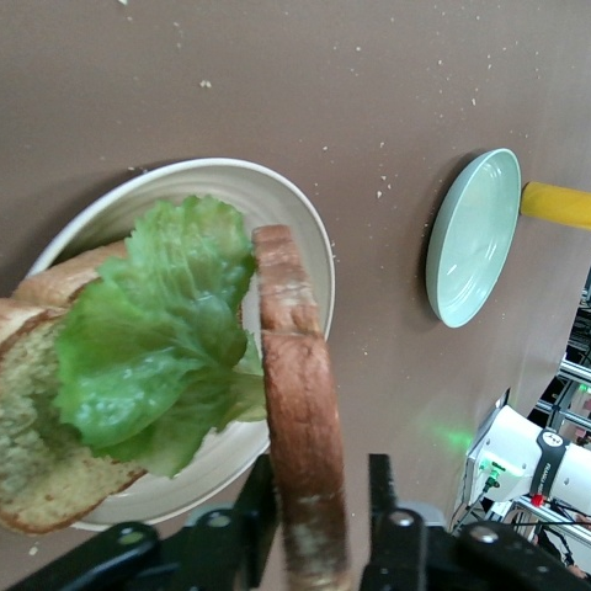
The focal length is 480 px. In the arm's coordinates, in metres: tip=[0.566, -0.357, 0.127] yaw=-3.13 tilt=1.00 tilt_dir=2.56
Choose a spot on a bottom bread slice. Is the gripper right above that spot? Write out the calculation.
Bottom bread slice: pixel (17, 431)
Spot straight below the gripper: (187, 388)
Gap right in the image ≈ -0.057 m
Gap up in the image ≈ 0.016 m (as if seen from straight overhead; perspective puts the point's pixel below the landing spot)
Image right, in the arm's axes = (cos(yaw), sin(yaw)) = (cos(-3.13), sin(-3.13)) = (-1.000, -0.012)
Image up, in the arm's axes = (-sin(yaw), cos(yaw)) = (0.012, -1.000)
Move = gap right * image right + gap up * image up = -0.057 * (-1.000, -0.012) + 0.016 * (0.012, -1.000) = (0.057, -0.015) m
Goal = tip + move = (0.566, -0.357) + (0.057, -0.015) = (0.623, -0.372) m
Distance to move = sqrt(0.057^2 + (-0.015)^2) = 0.059 m
Lined up (within 0.02 m)? 0.059 >= 0.02, so no
